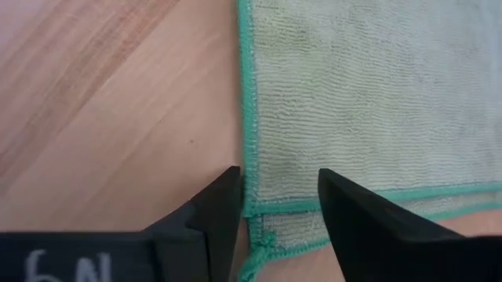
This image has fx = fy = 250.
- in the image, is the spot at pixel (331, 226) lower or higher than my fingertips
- The spot at pixel (331, 226) is lower in the image.
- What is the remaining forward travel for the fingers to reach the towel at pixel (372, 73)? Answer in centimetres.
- 5.6 centimetres or so.
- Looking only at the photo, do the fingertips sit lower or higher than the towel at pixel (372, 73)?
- In the photo, the fingertips appear lower than the towel at pixel (372, 73).
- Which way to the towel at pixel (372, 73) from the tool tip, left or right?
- Right for the towel at pixel (372, 73).
